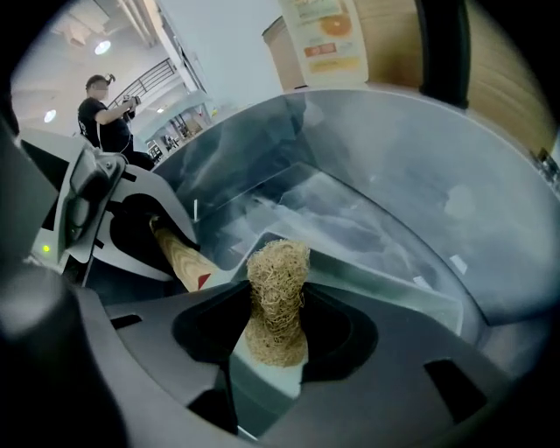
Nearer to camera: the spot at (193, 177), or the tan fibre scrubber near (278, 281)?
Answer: the tan fibre scrubber near (278, 281)
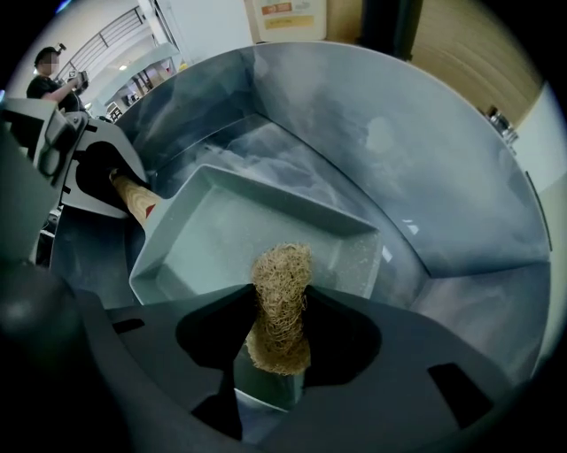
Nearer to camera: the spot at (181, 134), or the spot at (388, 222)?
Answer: the spot at (388, 222)
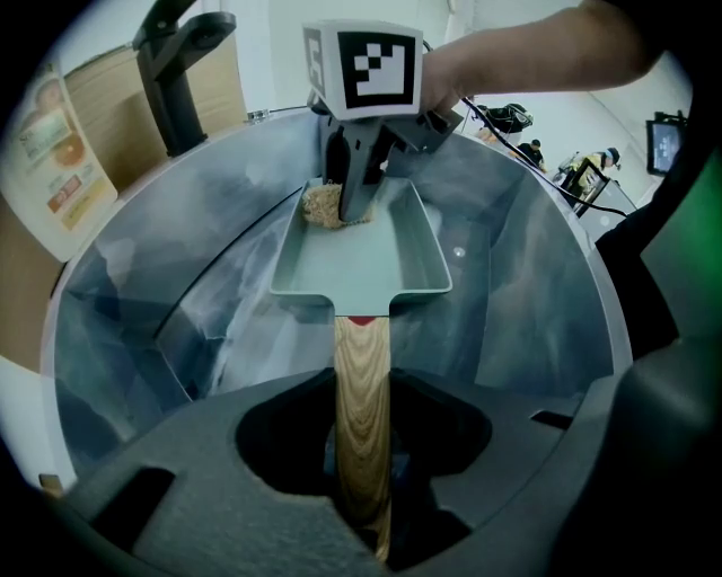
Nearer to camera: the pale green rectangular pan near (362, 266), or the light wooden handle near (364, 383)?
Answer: the light wooden handle
